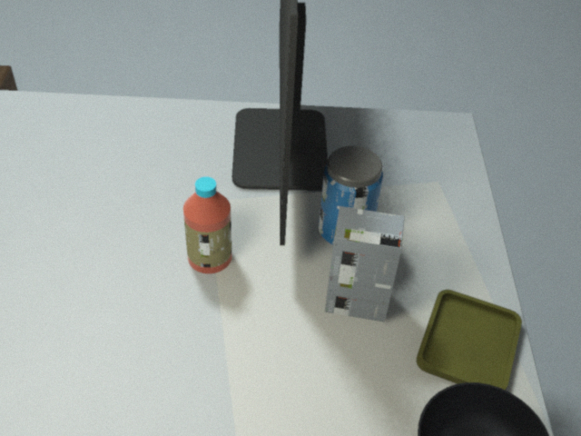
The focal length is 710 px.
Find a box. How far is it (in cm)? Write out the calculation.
Location: (364, 262)
Edges: (331, 258), (396, 269)
Size in pixels = sqrt((396 - 331)^2 + (269 - 258)^2) = 66 px
Physical size: about 8.7 cm
Distance = focal length * physical size / size in pixels = 710 * 8.7 / 66 = 93.6 cm
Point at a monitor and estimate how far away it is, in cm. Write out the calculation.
Location: (264, 127)
Edges: (235, 119), (325, 125)
Size in pixels = sqrt((325 - 235)^2 + (125 - 119)^2) = 90 px
Physical size: about 16.9 cm
Distance = focal length * physical size / size in pixels = 710 * 16.9 / 90 = 133.3 cm
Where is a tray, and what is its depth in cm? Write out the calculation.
Location: (469, 341)
Edges: (427, 327), (514, 356)
Size in pixels = sqrt((514 - 427)^2 + (356 - 327)^2) = 92 px
Physical size: about 12.5 cm
Distance = focal length * physical size / size in pixels = 710 * 12.5 / 92 = 96.5 cm
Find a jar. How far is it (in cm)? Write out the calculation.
Location: (349, 185)
Edges: (323, 193), (378, 198)
Size in pixels = sqrt((378 - 323)^2 + (198 - 193)^2) = 55 px
Physical size: about 8.3 cm
Distance = focal length * physical size / size in pixels = 710 * 8.3 / 55 = 107.1 cm
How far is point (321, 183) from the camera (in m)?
1.234
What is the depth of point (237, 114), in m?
1.356
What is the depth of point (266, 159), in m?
1.270
